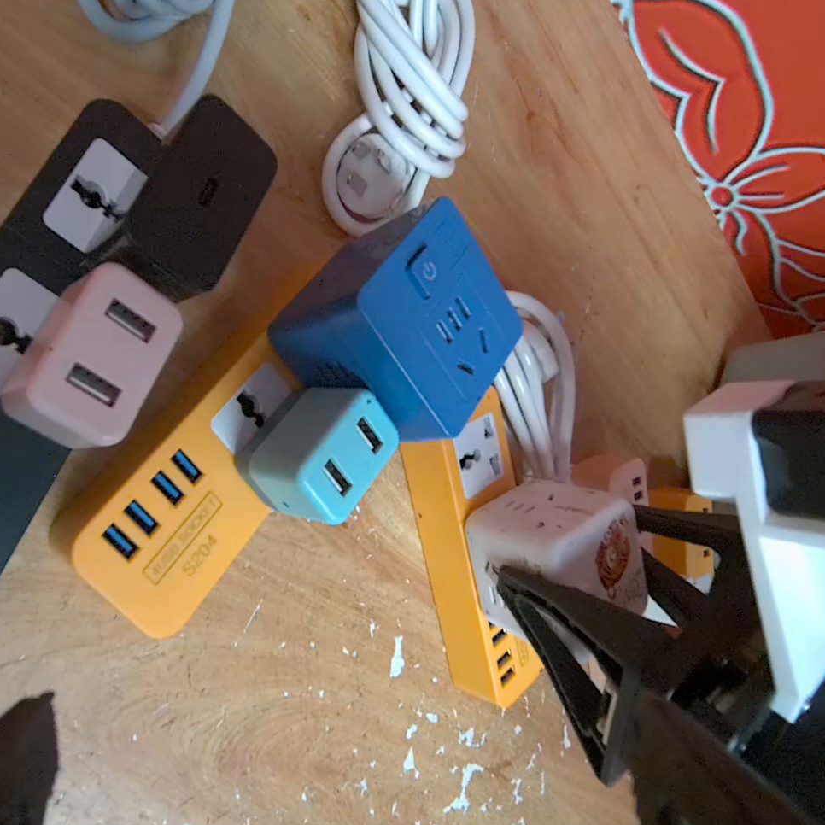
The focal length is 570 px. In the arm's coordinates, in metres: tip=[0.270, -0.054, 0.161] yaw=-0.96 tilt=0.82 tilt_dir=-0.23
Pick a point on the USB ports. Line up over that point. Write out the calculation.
USB ports: at (506, 657)
Where the gripper would land: (110, 579)
Error right in the picture ≈ 0.192 m
Error up in the picture ≈ -0.065 m
Picture right, in the arm's axes = (cos(yaw), sin(yaw)) = (cos(-0.96), sin(-0.96)) = (0.574, -0.819)
Picture up, in the arm's axes = (-sin(yaw), cos(yaw)) = (0.819, 0.574)
Move = error right × picture right + error up × picture up = 0.192 × (0.574, -0.819) + (-0.065) × (0.819, 0.574) = (0.057, -0.195) m
Goal = tip + move = (0.270, -0.054) + (0.057, -0.195) = (0.327, -0.249) m
Length of the move = √(0.057² + (-0.195)²) = 0.203 m
Lined up already (within 0.02 m)? 0.203 ≥ 0.02, so no
